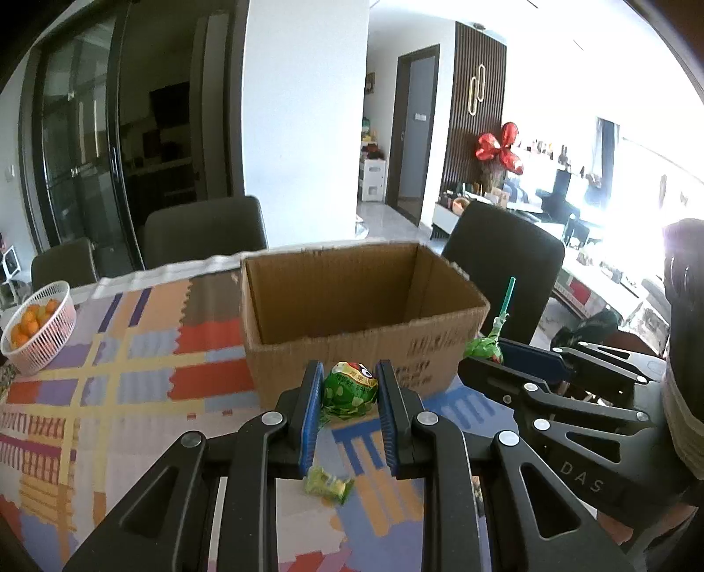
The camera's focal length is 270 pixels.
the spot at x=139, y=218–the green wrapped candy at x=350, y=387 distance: 3647 mm
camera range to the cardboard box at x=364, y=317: 401 mm
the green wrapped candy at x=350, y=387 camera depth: 107 mm
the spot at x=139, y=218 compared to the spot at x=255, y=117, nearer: the spot at x=255, y=117
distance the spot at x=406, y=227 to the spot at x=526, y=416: 2975 mm
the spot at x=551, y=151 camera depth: 2251 mm
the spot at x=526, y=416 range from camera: 90 mm
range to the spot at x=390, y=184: 3403 mm
